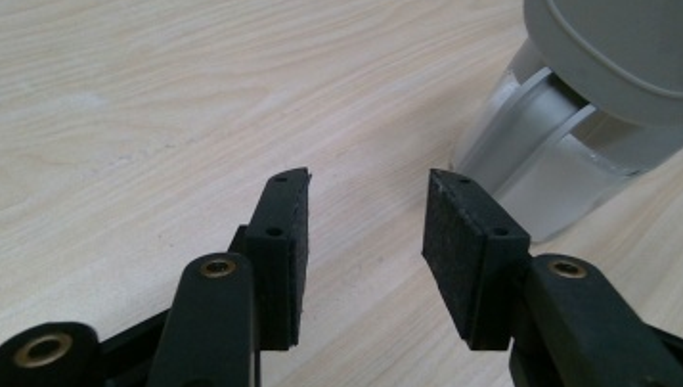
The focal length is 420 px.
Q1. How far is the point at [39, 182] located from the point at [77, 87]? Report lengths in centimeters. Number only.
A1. 6.0

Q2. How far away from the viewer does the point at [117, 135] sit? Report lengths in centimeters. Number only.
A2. 20.1

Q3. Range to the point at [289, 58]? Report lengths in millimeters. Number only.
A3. 259

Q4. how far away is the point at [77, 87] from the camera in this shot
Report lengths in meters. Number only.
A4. 0.212

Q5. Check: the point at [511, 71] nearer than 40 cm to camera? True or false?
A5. true

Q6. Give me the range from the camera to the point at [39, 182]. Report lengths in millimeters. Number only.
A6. 179

